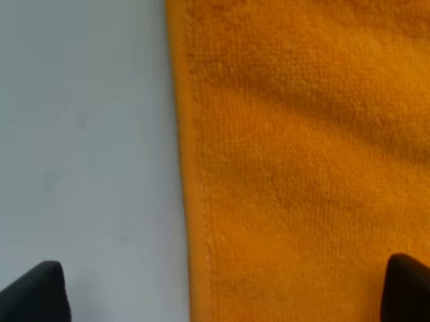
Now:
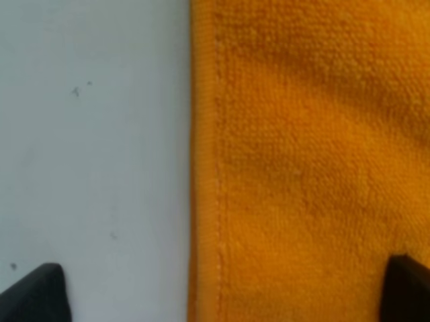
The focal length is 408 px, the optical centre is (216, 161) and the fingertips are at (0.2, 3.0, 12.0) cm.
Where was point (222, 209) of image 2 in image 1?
[207, 209]
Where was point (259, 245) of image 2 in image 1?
[242, 238]
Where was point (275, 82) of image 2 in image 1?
[242, 102]
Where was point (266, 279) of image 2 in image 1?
[249, 266]
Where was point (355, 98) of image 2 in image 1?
[310, 110]
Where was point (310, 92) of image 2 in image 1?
[272, 108]
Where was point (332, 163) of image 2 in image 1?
[296, 164]
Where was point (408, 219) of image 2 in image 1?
[370, 207]
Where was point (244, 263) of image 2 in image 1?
[229, 253]
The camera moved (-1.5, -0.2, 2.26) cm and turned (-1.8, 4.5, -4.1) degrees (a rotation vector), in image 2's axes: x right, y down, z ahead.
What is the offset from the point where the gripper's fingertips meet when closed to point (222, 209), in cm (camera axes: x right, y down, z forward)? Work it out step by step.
In image 1: (207, 209)
Lens distortion: small
With the camera's turn undone = (207, 209) rotated by (1.8, -4.5, 4.1) degrees = (172, 194)
Parallax in x = 172 - 222 = -50 px
Pixels from centre = 172 - 216 = -44 px
Depth = (focal length * move right - pixels from centre * move ahead) / parallax = (408 * (-1.5) - (-44) * 2.26) / (-50) = (-612 - (-99.44)) / (-50) = -512.56 / (-50) = 10.3 cm
Right of the camera = (x - centre x) * depth / focal length = (222 - 216) * 10.3 / 408 = 0.2 cm
Down from the camera = (y - centre y) * depth / focal length = (209 - 161) * 10.3 / 408 = 1.2 cm
From the fingertips = (right, down, depth) - fingertips = (0.2, 1.2, 10.3) - (0.2, 3.0, 12.0) = (0.0, -1.8, -1.7) cm
Between the fingers? no
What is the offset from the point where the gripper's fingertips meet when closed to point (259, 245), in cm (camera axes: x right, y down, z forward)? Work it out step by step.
In image 1: (242, 238)
Lens distortion: small
With the camera's turn undone = (242, 238) rotated by (1.8, -4.5, 4.1) degrees = (205, 225)
Parallax in x = 205 - 259 = -54 px
Pixels from centre = 205 - 216 = -11 px
Depth = (focal length * move right - pixels from centre * move ahead) / parallax = (408 * (-1.5) - (-11) * 2.26) / (-54) = (-612 - (-24.86)) / (-54) = -587.14 / (-54) = 10.9 cm
Right of the camera = (x - centre x) * depth / focal length = (259 - 216) * 10.9 / 408 = 1.1 cm
Down from the camera = (y - centre y) * depth / focal length = (245 - 161) * 10.9 / 408 = 2.2 cm
From the fingertips = (right, down, depth) - fingertips = (1.1, 2.2, 10.9) - (0.2, 3.0, 12.0) = (0.9, -0.8, -1.1) cm
Between the fingers? maybe
